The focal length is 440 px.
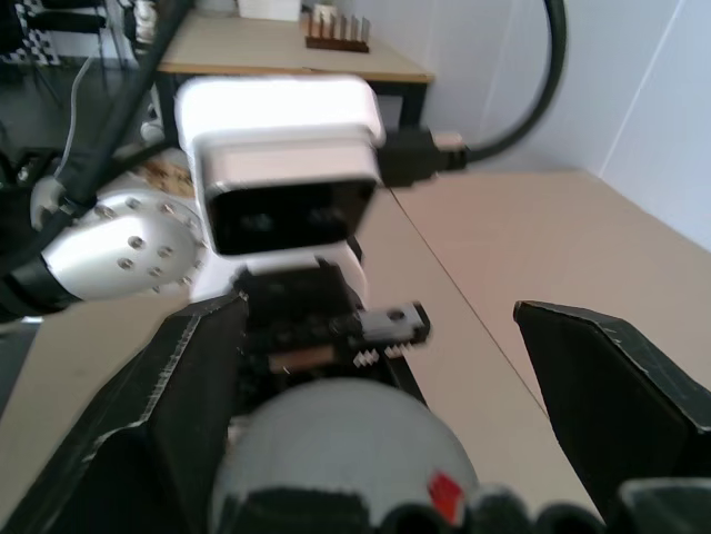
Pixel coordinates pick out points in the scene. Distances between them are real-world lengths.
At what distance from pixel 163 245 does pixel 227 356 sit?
0.13m

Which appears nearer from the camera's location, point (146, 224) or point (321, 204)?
point (321, 204)

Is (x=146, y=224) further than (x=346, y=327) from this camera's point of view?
Yes

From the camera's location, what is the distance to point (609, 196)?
0.74 m

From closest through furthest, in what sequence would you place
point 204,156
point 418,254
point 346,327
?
point 204,156, point 346,327, point 418,254

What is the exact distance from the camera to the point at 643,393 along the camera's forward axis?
0.06m

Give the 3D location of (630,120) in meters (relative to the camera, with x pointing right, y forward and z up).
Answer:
(0.486, 0.751, 0.248)

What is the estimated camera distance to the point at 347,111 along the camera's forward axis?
10.6 centimetres

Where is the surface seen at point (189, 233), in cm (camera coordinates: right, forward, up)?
(-7.5, 20.6, 1.5)

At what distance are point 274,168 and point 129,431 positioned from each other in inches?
2.31

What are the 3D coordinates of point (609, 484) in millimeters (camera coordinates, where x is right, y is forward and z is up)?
(42, 70, -36)

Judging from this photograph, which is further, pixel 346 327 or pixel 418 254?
pixel 418 254

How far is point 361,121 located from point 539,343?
0.07 metres

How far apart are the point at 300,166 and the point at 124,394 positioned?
0.190 ft

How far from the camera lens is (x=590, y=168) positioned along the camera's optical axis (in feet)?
2.73

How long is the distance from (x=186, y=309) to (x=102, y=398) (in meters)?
0.03

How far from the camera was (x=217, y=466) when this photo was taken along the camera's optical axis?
79 mm

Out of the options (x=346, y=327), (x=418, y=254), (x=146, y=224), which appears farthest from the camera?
(x=418, y=254)

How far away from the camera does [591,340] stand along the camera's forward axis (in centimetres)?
7.6

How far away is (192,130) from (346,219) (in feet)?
0.14

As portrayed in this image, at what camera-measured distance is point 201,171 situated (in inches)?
3.76

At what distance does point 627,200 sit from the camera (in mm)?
740

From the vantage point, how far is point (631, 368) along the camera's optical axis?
0.07m
